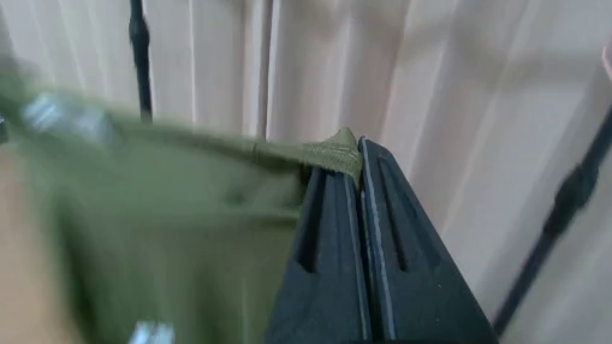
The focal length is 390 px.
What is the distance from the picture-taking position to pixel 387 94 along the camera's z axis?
0.707 m

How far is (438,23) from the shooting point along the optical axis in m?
0.605

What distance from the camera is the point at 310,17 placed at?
2.252 feet

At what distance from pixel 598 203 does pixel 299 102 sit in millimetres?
567

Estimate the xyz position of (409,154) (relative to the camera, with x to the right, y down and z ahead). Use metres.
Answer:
(0.202, -0.034, 0.751)

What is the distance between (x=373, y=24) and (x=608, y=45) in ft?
1.133

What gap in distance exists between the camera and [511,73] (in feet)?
1.967

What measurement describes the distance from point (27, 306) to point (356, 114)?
3.564 feet

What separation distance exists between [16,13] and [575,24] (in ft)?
4.144

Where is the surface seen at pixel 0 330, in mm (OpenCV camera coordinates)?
(-818, 424, 1082)

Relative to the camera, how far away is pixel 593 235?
667 mm

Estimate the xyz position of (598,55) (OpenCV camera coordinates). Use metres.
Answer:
(0.417, -0.166, 0.530)

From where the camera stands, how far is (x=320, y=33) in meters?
0.692

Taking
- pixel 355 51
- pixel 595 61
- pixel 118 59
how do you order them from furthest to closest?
1. pixel 118 59
2. pixel 355 51
3. pixel 595 61

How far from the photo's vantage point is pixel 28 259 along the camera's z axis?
1.289 m

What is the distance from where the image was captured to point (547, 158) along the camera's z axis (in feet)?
2.068

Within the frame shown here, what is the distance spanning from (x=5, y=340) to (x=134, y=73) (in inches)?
30.81

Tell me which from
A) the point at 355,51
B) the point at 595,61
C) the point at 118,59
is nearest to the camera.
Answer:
the point at 595,61

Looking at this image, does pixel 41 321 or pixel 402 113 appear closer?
pixel 402 113

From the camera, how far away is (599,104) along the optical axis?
55.9 centimetres

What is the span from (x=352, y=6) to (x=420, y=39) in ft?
0.414

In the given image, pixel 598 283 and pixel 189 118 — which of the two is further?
pixel 189 118

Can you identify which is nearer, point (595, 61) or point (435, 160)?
point (595, 61)
